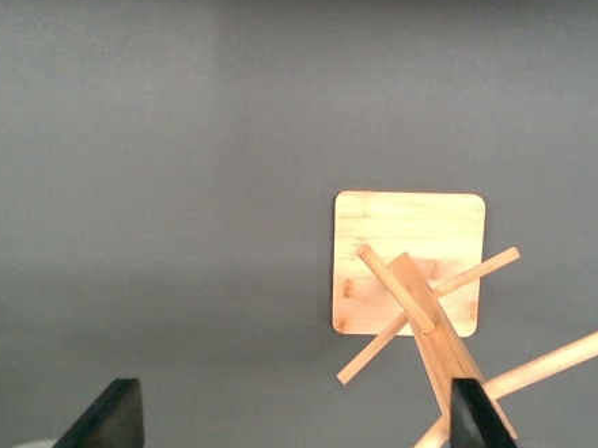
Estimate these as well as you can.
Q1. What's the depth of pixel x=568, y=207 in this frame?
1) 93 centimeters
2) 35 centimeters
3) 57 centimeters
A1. 3

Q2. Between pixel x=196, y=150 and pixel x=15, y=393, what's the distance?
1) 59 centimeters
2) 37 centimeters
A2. 2

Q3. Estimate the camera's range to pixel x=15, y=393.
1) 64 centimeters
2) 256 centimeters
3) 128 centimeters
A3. 1

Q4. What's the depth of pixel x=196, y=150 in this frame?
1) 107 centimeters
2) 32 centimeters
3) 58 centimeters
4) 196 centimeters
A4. 3

